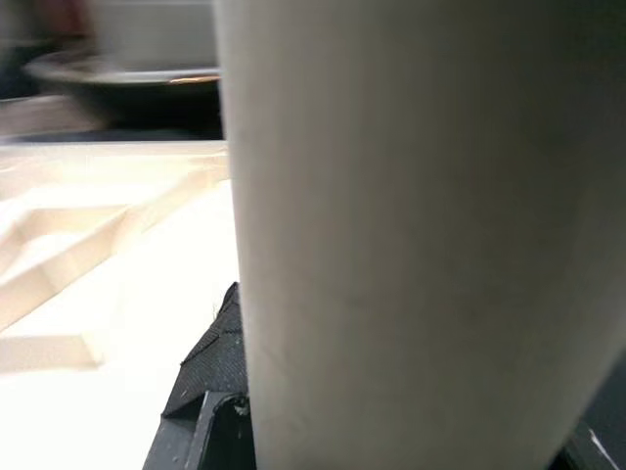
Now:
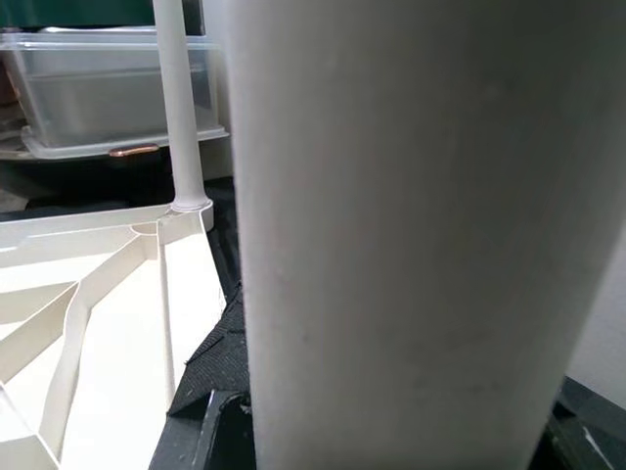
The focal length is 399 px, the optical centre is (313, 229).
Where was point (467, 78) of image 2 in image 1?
out of view
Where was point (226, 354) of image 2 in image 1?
on the gripper
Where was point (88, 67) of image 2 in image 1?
out of view
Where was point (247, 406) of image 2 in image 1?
on the gripper
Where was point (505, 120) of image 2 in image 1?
out of view
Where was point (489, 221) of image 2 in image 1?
out of view
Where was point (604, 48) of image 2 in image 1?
out of view
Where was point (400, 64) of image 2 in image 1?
out of view
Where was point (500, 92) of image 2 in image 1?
out of view
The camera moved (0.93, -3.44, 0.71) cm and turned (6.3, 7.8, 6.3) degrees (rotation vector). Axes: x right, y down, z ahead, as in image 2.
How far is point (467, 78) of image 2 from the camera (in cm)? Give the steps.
Same point in image 1: out of view, so can't triangulate
Estimated depth ≈ 4.2 cm
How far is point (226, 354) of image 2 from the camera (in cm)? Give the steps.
Same point in image 1: it moves with the camera, so can't triangulate
Estimated depth ≈ 7.0 cm
